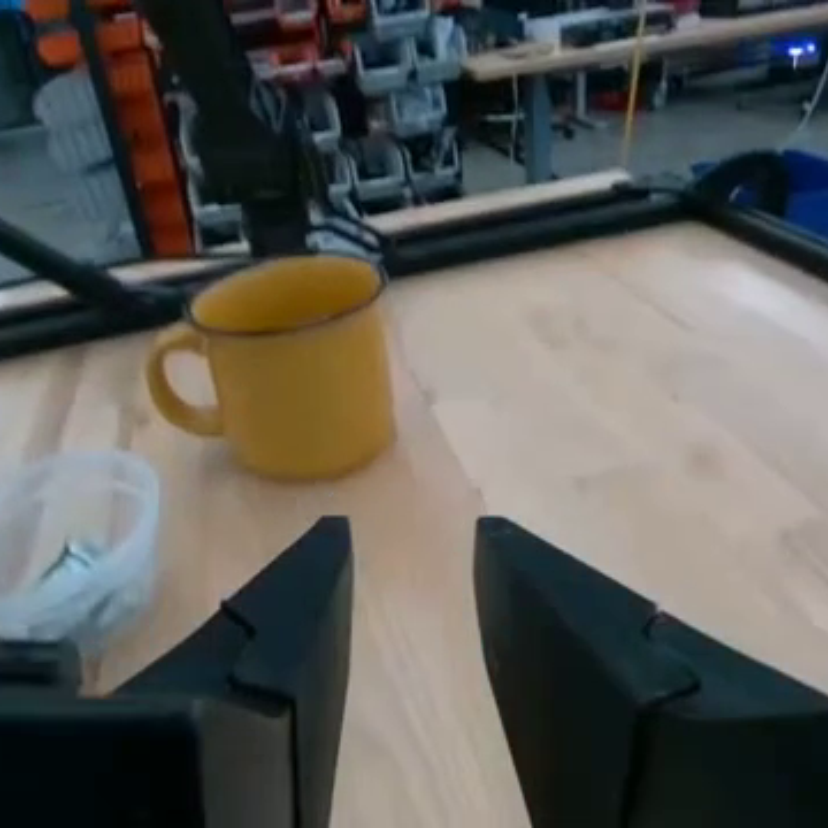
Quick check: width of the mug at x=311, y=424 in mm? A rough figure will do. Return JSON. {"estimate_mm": 138}
